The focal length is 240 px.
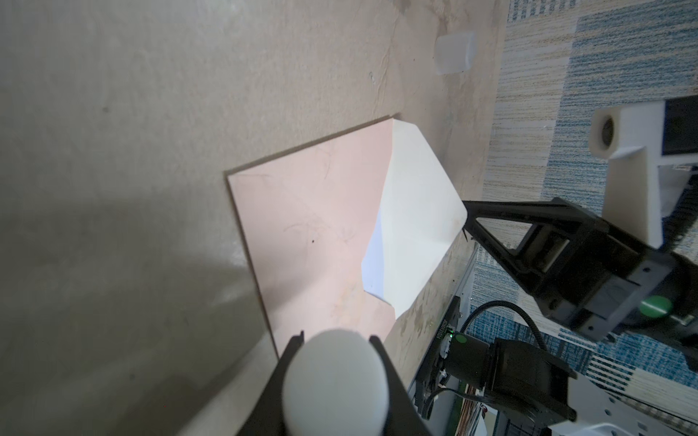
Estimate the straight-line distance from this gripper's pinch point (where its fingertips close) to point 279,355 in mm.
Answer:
29

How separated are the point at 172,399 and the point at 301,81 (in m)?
0.11

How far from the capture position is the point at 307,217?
0.11 metres

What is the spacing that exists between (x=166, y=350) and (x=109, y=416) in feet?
0.06

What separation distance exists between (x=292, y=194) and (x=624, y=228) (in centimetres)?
23.2

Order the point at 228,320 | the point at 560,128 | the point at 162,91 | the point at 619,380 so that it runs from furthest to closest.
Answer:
the point at 619,380 > the point at 560,128 > the point at 228,320 > the point at 162,91

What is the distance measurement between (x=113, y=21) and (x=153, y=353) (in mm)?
78

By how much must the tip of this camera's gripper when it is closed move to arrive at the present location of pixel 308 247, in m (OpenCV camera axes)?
(-0.011, -0.035, 0.017)

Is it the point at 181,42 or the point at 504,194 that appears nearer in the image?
the point at 181,42

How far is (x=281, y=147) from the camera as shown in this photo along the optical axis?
92mm

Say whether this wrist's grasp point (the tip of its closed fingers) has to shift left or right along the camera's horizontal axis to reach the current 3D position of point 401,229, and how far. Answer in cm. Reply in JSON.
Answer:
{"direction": "right", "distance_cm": 5.1}

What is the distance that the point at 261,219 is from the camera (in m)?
0.09

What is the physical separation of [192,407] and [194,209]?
0.203 ft

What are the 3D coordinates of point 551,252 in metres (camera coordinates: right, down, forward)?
(0.164, 0.030, 0.184)

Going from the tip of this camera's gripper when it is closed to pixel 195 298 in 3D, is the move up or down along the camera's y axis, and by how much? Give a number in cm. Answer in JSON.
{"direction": "up", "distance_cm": 2.5}

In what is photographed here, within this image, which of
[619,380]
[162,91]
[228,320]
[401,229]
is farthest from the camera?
[619,380]

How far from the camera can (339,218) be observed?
125 mm

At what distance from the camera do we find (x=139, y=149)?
5.9 cm

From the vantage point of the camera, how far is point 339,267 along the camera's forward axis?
13.2 cm

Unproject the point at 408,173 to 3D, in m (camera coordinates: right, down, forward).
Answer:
(0.053, -0.025, 0.178)

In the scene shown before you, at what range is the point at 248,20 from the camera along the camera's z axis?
0.245 ft

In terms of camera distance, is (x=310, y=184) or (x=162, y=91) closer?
(x=162, y=91)

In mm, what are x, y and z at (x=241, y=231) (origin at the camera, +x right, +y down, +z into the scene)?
(-32, 7, 84)

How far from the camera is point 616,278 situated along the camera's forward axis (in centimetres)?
15.1

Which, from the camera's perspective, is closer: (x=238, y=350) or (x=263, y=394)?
(x=263, y=394)

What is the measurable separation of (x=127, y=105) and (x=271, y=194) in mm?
46

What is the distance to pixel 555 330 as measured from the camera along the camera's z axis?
0.57m
